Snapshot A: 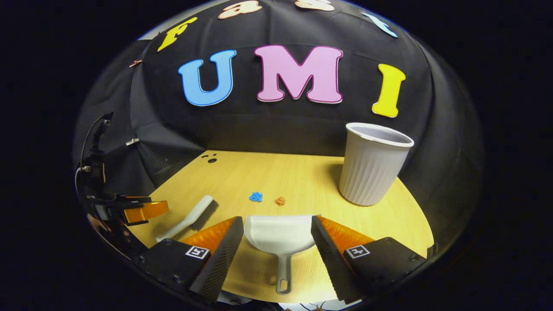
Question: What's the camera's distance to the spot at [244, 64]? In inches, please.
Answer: around 17.2 inches

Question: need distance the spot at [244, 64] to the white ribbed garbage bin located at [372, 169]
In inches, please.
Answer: around 24.8 inches

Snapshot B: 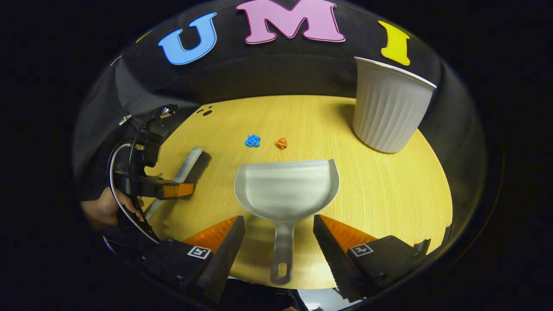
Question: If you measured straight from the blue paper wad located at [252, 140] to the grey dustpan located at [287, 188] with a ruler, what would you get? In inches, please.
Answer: around 6.8 inches

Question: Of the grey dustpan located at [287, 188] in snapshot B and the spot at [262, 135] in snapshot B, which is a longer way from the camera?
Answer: the spot at [262, 135] in snapshot B

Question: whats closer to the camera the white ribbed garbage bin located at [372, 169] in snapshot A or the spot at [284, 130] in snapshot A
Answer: the white ribbed garbage bin located at [372, 169] in snapshot A

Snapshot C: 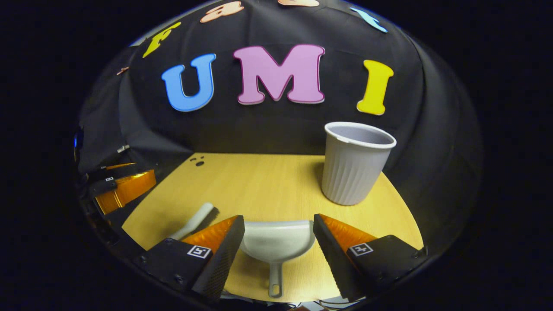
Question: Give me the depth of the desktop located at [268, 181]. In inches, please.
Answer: around 20.4 inches

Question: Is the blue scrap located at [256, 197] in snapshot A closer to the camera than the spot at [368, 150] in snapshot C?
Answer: no

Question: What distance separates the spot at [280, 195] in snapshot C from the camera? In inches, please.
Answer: around 18.0 inches

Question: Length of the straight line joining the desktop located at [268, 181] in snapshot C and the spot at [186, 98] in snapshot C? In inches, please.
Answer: around 21.9 inches

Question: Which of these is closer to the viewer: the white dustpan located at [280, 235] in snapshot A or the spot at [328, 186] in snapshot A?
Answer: the white dustpan located at [280, 235] in snapshot A

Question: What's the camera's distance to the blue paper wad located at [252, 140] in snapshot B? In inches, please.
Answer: around 14.0 inches

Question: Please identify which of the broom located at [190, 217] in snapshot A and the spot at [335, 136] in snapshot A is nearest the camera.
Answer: the broom located at [190, 217] in snapshot A

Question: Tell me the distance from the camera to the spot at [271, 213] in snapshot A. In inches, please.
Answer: around 14.6 inches

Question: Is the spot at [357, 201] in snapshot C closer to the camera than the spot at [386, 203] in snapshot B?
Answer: no

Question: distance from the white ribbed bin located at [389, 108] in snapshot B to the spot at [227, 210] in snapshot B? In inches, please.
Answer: around 16.1 inches

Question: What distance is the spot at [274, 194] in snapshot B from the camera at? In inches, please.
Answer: around 10.1 inches

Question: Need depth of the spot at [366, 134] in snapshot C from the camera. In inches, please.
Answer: around 14.8 inches

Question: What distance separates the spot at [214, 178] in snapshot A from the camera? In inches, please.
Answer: around 20.1 inches

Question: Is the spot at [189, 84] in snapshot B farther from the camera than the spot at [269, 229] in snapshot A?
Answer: yes

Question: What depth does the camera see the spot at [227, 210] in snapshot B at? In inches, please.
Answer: around 9.5 inches

